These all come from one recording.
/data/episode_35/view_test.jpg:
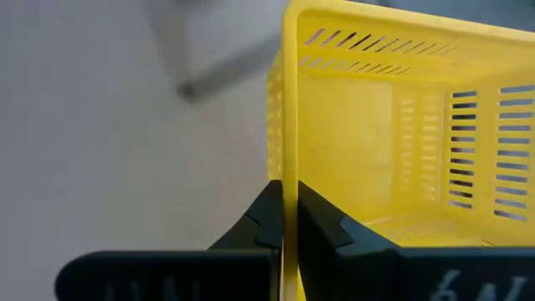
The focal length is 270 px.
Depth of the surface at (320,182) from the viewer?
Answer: 192 mm
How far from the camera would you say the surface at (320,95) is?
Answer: 187 mm
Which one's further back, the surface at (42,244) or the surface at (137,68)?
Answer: The surface at (137,68)
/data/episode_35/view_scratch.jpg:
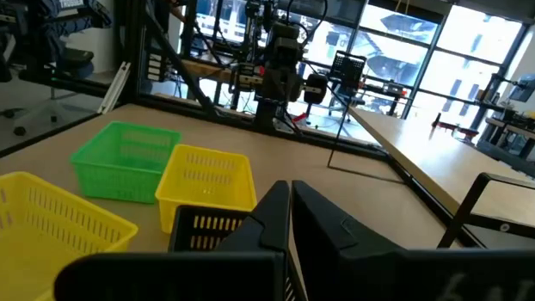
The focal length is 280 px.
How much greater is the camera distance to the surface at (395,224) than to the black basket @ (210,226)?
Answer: 175 mm
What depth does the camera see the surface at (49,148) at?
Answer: 449 mm
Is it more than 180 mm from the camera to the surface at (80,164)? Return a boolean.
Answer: True
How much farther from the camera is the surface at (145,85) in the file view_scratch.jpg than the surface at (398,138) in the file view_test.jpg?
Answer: 537 mm
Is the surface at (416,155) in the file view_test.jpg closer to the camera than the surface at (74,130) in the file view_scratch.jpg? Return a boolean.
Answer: True
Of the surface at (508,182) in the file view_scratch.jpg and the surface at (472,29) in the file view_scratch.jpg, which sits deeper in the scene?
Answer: The surface at (472,29) in the file view_scratch.jpg
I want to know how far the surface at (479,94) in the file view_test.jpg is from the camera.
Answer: 200 mm
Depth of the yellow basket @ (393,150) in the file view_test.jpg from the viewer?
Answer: 208 mm
